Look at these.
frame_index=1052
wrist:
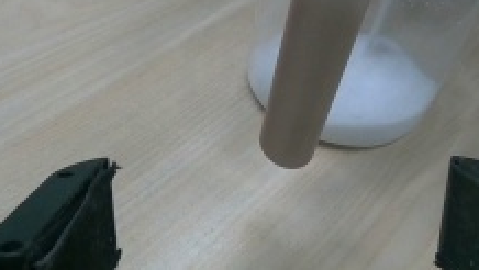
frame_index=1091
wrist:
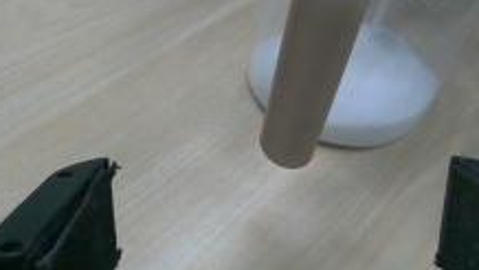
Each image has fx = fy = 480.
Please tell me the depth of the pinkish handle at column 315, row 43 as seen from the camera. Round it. 12 cm
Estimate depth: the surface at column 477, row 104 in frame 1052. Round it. 21 cm
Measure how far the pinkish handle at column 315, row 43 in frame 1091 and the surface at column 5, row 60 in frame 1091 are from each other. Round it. 14 cm
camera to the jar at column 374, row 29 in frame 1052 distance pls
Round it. 15 cm
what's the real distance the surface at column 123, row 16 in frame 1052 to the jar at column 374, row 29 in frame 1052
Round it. 13 cm
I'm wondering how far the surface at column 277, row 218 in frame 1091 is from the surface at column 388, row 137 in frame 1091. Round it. 6 cm
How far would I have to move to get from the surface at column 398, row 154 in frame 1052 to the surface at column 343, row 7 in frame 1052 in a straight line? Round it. 10 cm
